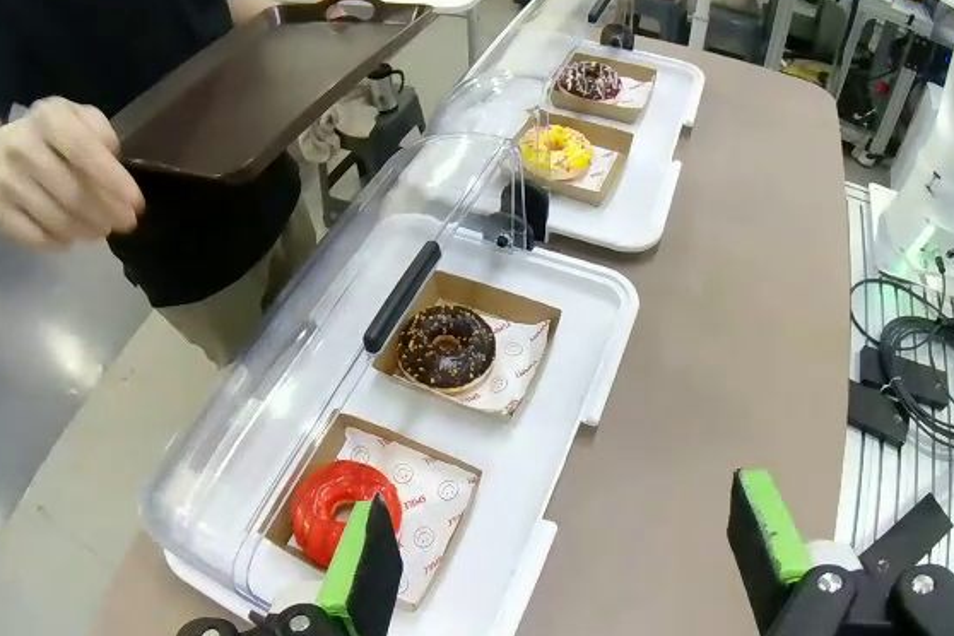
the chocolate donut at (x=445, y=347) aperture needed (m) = 0.089
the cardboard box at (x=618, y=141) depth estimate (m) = 0.793
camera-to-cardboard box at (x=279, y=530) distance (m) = 0.465
